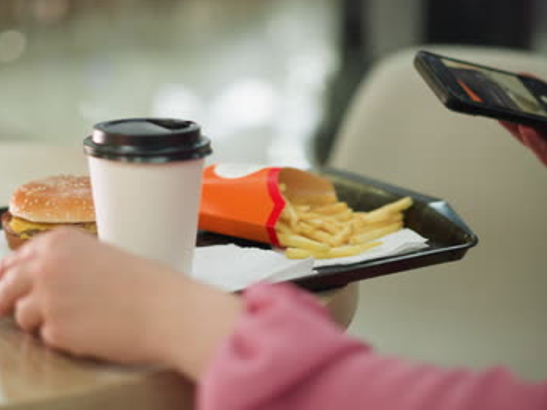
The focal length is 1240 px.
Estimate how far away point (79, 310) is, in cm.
77.8
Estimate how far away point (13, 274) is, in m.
0.808
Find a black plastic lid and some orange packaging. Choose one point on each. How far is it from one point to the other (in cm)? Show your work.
Black plastic lid: pixel (146, 140), depth ~ 84.1 cm
Orange packaging: pixel (255, 198), depth ~ 98.8 cm
Difference in the image plane ~ 9.0 cm
Depth difference = 98.8 - 84.1 = 14.7 cm
Straight-line distance = sqrt(difference in the image plane**2 + depth difference**2) = sqrt(9.0**2 + 14.7**2) = 17.2 cm
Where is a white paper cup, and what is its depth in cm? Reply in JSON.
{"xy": [148, 186], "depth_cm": 85.2}
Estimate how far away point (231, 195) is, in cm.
100.2
